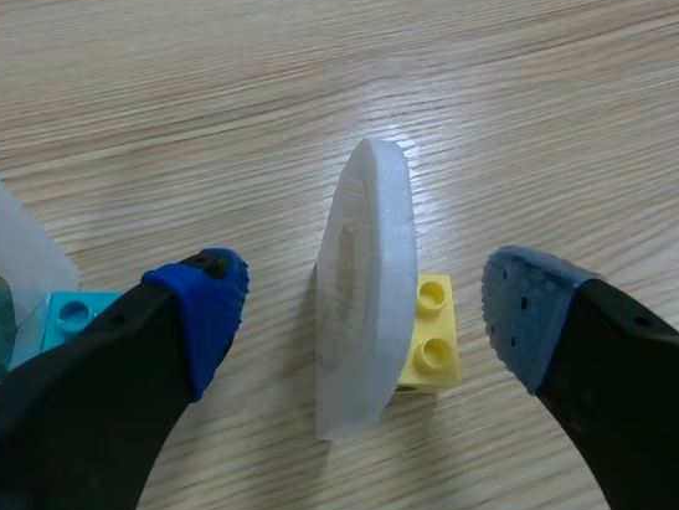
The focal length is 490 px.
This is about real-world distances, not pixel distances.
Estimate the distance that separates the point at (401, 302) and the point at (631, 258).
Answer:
The real-world distance between the point at (401, 302) and the point at (631, 258) is approximately 5.4 inches.
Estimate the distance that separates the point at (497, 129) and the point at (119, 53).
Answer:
The real-world distance between the point at (497, 129) and the point at (119, 53) is approximately 6.2 inches.
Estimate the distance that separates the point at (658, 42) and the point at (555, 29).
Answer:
The real-world distance between the point at (658, 42) and the point at (555, 29) is approximately 2.0 inches.
